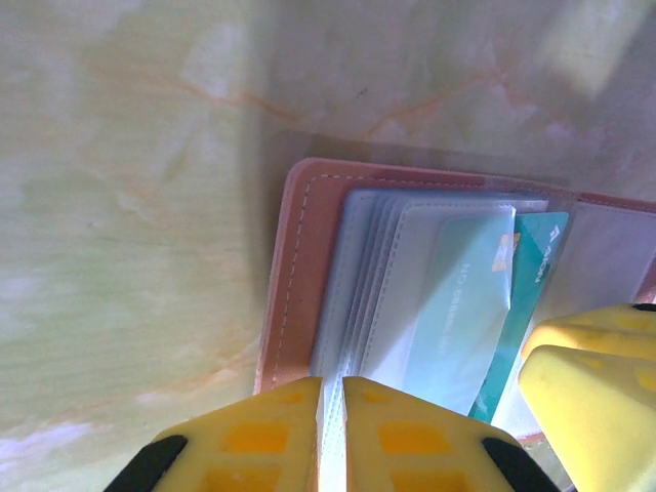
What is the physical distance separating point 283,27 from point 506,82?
0.064 meters

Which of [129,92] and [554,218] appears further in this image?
[554,218]

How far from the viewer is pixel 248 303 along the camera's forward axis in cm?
8.7

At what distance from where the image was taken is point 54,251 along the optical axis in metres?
0.064

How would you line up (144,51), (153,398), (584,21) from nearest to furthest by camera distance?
(144,51) → (153,398) → (584,21)

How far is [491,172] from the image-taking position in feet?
0.372

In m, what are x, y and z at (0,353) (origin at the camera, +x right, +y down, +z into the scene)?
(-0.054, 0.018, 0.065)

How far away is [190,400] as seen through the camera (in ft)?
0.291

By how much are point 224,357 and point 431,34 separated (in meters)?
0.083

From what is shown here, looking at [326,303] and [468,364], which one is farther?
[468,364]

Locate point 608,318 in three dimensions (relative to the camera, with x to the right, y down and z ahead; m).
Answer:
(0.087, 0.023, 0.124)

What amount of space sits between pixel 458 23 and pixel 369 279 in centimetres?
5.9

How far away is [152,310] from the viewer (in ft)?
0.249

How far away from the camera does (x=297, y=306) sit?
8.6 centimetres

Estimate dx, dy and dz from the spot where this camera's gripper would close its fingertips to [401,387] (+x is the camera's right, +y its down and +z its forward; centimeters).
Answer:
(1.8, 0.8, 1.1)

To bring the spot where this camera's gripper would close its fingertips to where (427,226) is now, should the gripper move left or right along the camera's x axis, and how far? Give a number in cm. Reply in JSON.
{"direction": "right", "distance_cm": 2.1}

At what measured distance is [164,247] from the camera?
73 mm

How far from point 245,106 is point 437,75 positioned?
1.80 inches

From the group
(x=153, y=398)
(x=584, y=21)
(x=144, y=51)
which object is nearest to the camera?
(x=144, y=51)

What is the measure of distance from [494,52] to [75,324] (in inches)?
4.22

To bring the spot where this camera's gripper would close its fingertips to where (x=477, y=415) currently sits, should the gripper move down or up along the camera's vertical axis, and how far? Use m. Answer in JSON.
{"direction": "down", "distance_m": 0.027}

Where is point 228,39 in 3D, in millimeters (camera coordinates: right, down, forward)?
(-16, -34, 65)

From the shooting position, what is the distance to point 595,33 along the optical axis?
0.114m

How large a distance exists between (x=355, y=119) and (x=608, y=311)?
107 millimetres

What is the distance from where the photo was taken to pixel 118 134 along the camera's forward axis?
62 mm

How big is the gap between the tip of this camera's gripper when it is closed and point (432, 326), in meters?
0.028

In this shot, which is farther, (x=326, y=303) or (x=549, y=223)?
(x=549, y=223)
